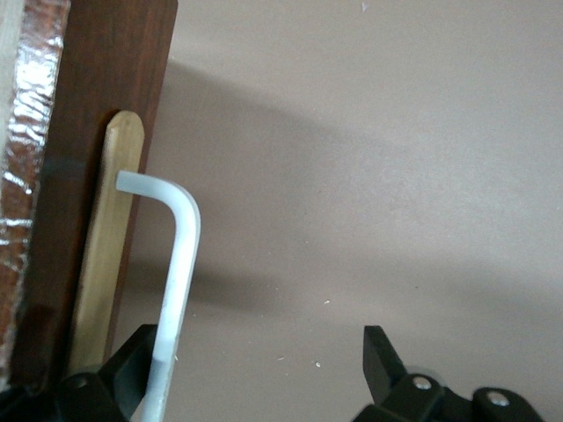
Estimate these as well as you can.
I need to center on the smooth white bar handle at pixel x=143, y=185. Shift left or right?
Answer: Left
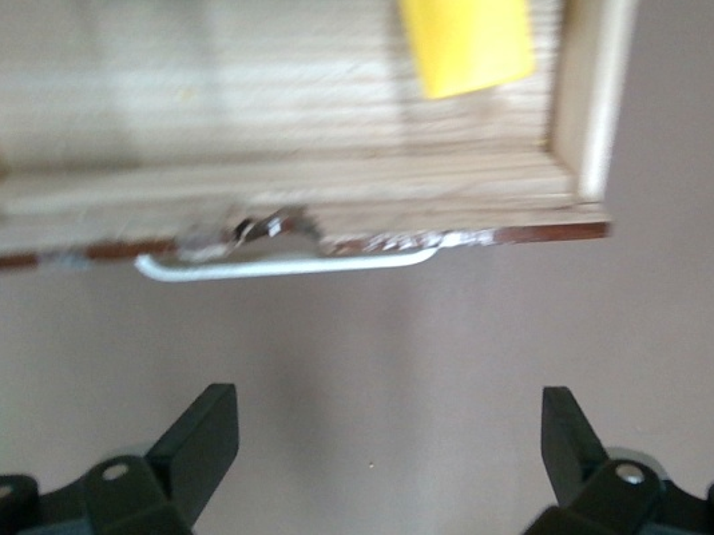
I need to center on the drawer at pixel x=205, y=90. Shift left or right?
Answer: Left
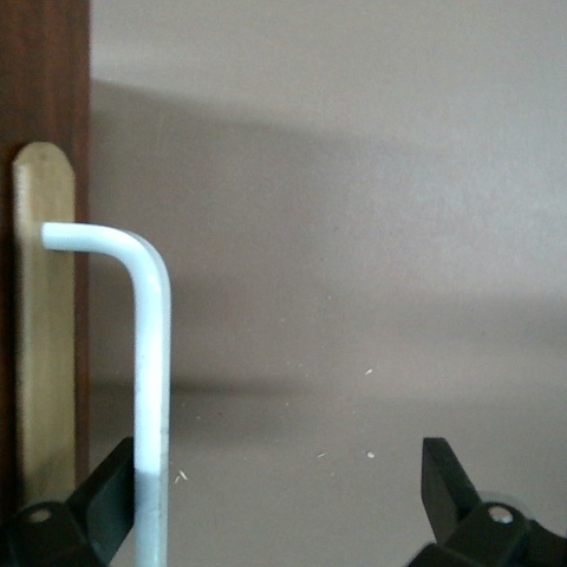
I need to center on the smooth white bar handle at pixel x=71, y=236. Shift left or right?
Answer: Left
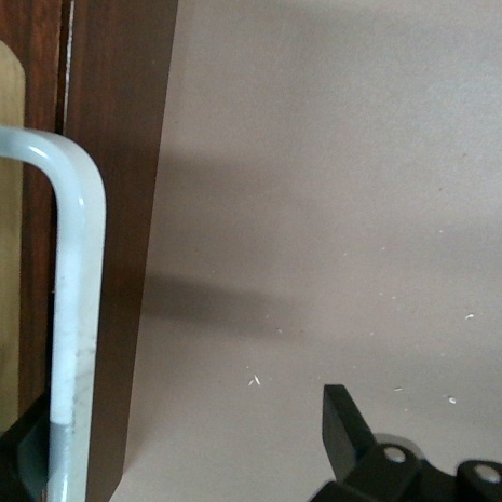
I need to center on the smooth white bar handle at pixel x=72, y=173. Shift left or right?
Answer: Left
